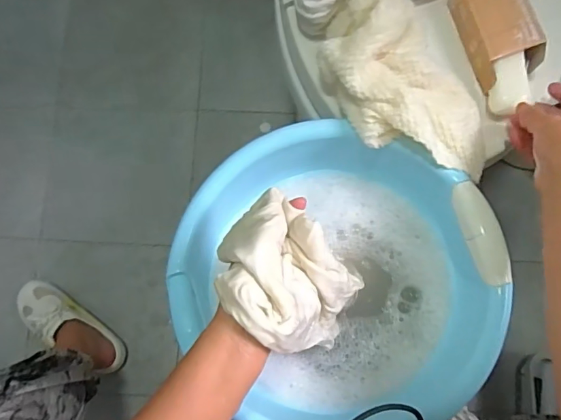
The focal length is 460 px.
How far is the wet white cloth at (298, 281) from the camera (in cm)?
41.3
